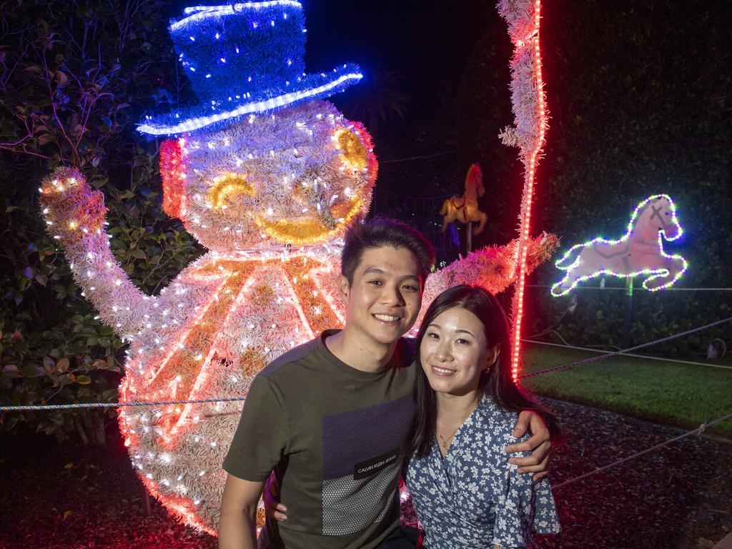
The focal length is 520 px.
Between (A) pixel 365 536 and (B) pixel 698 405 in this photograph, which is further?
(B) pixel 698 405

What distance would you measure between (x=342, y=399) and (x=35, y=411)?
8.58ft

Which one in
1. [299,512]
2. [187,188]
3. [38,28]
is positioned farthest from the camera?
[38,28]

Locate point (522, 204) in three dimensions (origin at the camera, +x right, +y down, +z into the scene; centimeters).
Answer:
(73, -33, 242)

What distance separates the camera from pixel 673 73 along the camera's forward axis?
21.2 ft

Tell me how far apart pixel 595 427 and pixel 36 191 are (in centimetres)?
465

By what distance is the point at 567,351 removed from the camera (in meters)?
7.06

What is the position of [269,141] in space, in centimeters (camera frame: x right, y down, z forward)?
(-42, -58, 223)

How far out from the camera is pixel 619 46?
6.52m

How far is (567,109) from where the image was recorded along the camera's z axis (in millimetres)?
6973

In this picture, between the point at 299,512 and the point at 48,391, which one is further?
the point at 48,391

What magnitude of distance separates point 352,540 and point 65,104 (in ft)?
10.3

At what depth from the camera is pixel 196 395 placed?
2.17 meters

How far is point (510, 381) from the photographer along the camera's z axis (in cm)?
177

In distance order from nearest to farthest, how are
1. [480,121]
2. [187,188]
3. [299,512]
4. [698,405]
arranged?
[299,512]
[187,188]
[698,405]
[480,121]

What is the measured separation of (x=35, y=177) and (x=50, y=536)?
2.11 m

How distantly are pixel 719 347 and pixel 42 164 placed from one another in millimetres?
7549

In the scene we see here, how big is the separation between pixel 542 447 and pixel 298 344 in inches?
42.1

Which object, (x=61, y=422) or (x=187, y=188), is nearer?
(x=187, y=188)

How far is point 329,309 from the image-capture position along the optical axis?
2.40 metres

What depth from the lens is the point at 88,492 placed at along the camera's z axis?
3.41 meters

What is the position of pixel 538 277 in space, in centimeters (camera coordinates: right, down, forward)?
(250, 4, 748)

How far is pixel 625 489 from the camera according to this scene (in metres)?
3.53
